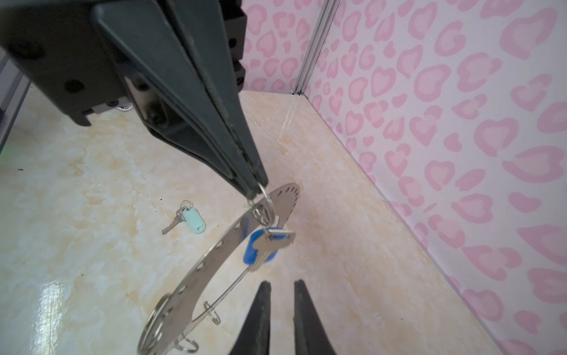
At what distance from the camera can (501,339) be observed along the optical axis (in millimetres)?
387

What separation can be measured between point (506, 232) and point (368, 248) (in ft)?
0.805

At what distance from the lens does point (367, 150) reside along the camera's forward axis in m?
0.599

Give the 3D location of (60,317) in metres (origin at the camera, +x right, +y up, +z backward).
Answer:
(-0.244, -0.142, -0.218)

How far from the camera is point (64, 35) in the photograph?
67mm

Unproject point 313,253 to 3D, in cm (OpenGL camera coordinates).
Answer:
(5.8, -12.9, -36.5)

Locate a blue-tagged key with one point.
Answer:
(259, 250)

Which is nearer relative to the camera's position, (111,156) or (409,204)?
(111,156)

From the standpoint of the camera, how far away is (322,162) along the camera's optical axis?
0.543 m

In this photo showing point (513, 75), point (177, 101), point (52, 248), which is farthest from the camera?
point (513, 75)

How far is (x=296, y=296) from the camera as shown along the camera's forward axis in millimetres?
82

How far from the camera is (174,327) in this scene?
10.8cm

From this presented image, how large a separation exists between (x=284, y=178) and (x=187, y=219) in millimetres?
218

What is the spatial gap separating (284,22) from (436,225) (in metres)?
0.687

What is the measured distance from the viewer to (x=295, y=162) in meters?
0.507

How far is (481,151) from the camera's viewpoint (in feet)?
1.266

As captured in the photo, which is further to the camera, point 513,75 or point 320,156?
point 320,156

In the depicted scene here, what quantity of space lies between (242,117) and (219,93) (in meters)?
0.012
